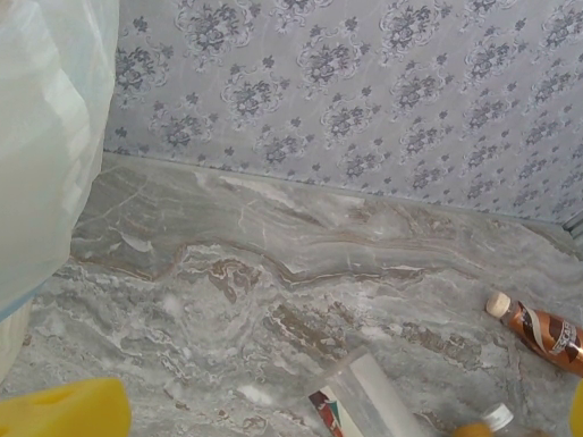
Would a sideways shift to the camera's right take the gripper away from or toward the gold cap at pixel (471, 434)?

toward

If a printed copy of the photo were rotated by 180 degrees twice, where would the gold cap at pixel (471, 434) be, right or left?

right

